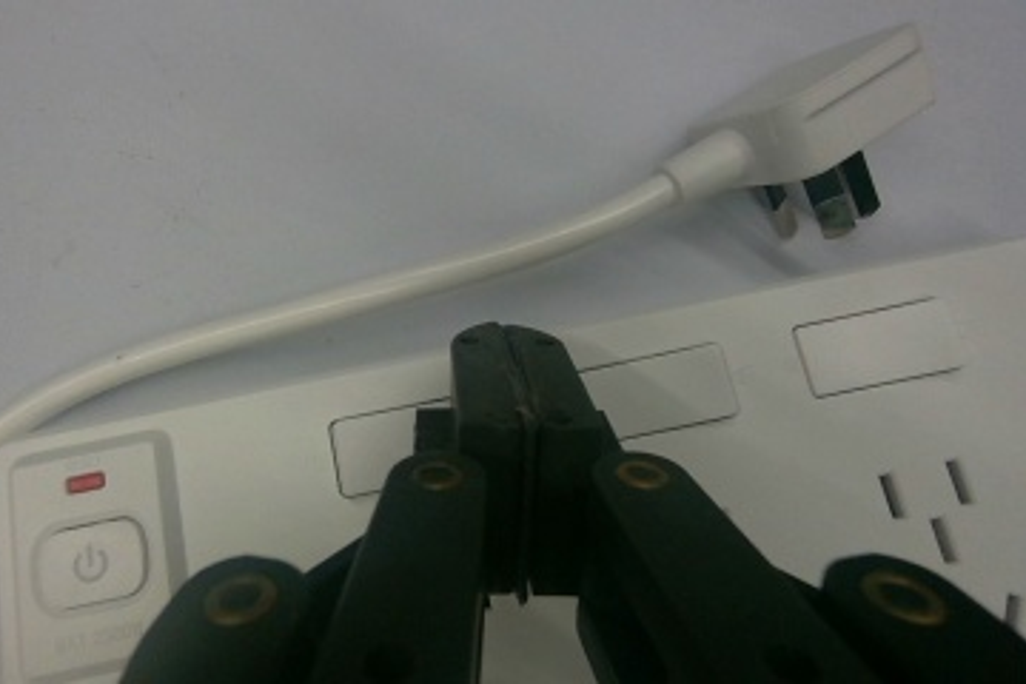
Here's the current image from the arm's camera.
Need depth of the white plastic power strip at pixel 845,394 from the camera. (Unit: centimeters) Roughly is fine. It's roughly 11 cm from the lens.
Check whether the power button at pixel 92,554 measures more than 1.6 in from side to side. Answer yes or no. no
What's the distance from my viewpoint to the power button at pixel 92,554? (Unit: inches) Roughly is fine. Its depth is about 4 in.
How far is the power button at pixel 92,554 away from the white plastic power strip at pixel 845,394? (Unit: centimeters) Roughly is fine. My estimate is 14 cm.
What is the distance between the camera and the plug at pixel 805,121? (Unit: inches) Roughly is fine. 4 in from the camera.
